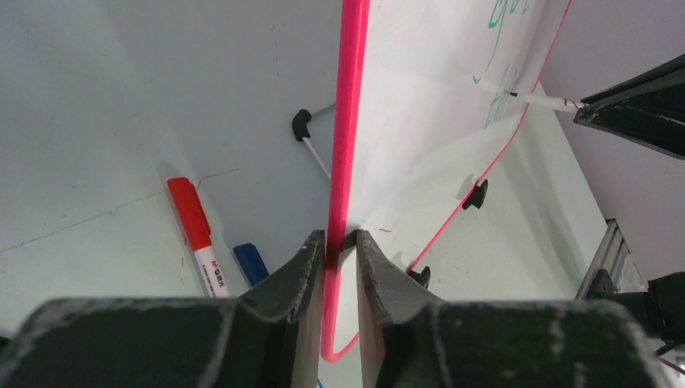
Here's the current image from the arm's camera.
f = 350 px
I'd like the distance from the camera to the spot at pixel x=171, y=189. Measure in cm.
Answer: about 19.2cm
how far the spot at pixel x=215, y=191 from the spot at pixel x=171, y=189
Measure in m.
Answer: about 0.027m
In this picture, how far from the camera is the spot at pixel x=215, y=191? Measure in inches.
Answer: about 8.4in
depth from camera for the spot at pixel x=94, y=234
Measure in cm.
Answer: about 16.9cm
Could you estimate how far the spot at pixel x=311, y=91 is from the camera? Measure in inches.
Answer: about 11.4in
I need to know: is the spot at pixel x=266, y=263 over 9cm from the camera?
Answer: yes
